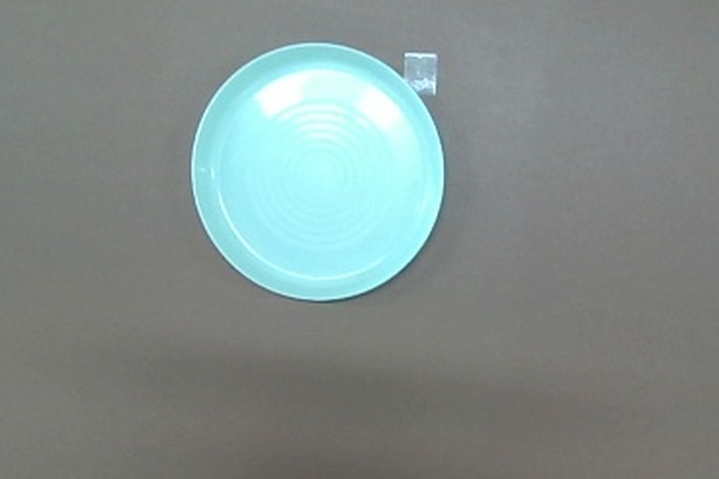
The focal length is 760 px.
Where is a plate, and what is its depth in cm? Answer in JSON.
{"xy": [317, 149], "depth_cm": 56.1}
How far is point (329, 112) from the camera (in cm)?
55.6
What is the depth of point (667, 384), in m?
0.592
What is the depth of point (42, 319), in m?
0.585
